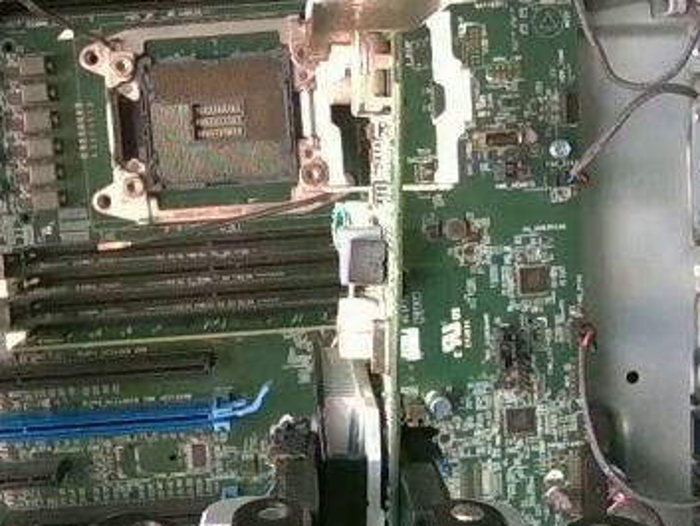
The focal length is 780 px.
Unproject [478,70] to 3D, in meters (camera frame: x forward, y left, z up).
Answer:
(0.308, -0.051, 0.076)

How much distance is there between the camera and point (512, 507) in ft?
1.095

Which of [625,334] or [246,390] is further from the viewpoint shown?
[625,334]

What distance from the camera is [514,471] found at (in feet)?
1.087

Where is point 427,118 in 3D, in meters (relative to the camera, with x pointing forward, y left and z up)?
(0.308, -0.030, 0.057)

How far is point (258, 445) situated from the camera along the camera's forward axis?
323 millimetres

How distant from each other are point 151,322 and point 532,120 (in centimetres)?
17.1

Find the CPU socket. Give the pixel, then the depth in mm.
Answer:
(203, 122), 300 mm

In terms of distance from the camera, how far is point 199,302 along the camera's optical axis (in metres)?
0.308

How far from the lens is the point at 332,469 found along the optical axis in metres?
0.138

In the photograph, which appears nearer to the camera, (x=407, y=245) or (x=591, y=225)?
(x=407, y=245)

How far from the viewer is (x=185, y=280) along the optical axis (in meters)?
0.307

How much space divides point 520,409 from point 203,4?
206 millimetres

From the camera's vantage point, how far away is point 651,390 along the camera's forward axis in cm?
35.0

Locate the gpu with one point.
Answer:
[357,322]

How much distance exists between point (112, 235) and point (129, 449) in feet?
0.290

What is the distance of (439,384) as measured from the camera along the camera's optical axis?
324 millimetres

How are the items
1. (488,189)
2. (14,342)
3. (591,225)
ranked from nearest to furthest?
(14,342) → (488,189) → (591,225)

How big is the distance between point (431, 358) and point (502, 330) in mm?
31
